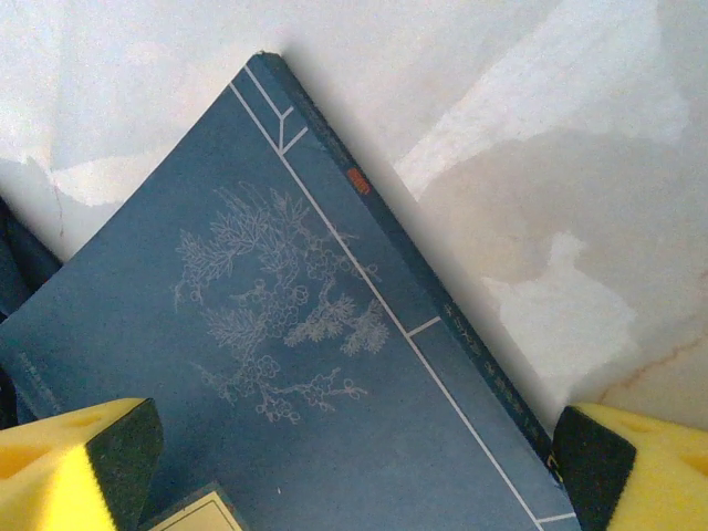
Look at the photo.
In the wrist-mounted camera's picture, how far above or below the tool's aim does the book at 254,293 appear (centimetres)?
up 1.6 centimeters

Sideways adjustment for the book at 254,293 (centimetres)?
left 2.6 centimeters

Along the approach axis, how far is the book at 254,293 ahead of the jaws (centimetres)?
~2.6 centimeters

